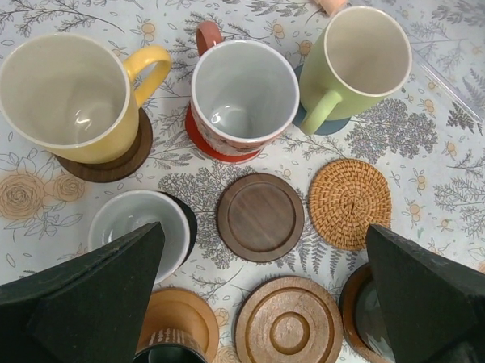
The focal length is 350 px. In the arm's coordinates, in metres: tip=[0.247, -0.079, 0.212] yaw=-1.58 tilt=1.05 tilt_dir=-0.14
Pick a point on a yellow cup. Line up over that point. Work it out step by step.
Yellow cup: at (70, 102)
Where the gripper would land: (218, 238)
Gap right in the picture: about -0.137 m
Gap up in the picture: about 0.119 m
Picture right, in the arm's axes = (cos(yaw), sin(yaw)) = (cos(-1.58), sin(-1.58)) = (-0.009, -1.000)
Picture up, in the arm's axes = (-sin(yaw), cos(yaw)) = (1.000, -0.009)
Move = gap right * picture right + gap up * picture up = -0.137 * (-0.009, -1.000) + 0.119 * (1.000, -0.009) = (0.120, 0.136) m
Target = tip + move = (0.247, -0.079) + (0.120, 0.136) = (0.367, 0.057) m
Distance to move = sqrt(0.120^2 + 0.136^2) = 0.181 m
Already lined up (within 0.02 m)? 0.181 >= 0.02, so no
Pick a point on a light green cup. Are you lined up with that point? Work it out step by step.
Light green cup: at (358, 64)
Where the gripper would land: (218, 238)
Gap right in the picture: about 0.133 m
Gap up in the picture: about 0.179 m
Picture right, in the arm's axes = (cos(yaw), sin(yaw)) = (cos(-1.58), sin(-1.58)) = (-0.009, -1.000)
Picture up, in the arm's axes = (-sin(yaw), cos(yaw)) = (1.000, -0.009)
Move = gap right * picture right + gap up * picture up = 0.133 * (-0.009, -1.000) + 0.179 * (1.000, -0.009) = (0.178, -0.135) m
Target = tip + move = (0.247, -0.079) + (0.178, -0.135) = (0.425, -0.214) m
Distance to move = sqrt(0.178^2 + (-0.135)^2) = 0.223 m
Lined up (within 0.02 m)? 0.223 >= 0.02, so no
